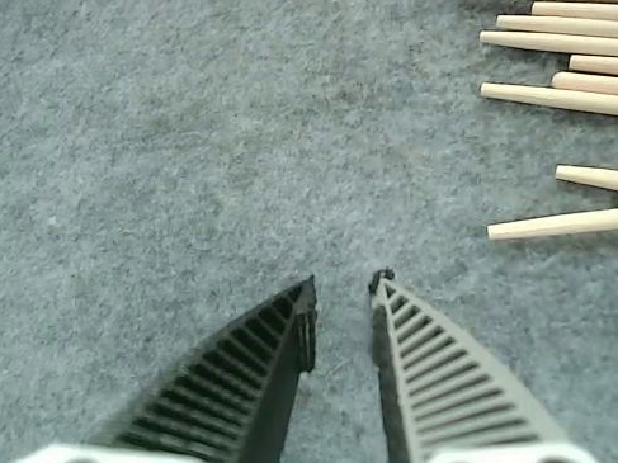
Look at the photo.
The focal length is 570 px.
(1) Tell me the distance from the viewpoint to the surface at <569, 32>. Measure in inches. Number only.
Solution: 6.8
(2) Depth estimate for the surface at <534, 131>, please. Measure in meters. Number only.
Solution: 0.171
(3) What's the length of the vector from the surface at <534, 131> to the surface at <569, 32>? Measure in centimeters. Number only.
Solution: 3.4
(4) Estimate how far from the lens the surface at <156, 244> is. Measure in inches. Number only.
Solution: 8.2
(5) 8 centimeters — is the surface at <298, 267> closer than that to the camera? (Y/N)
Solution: N
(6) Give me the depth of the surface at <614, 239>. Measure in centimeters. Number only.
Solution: 15.3
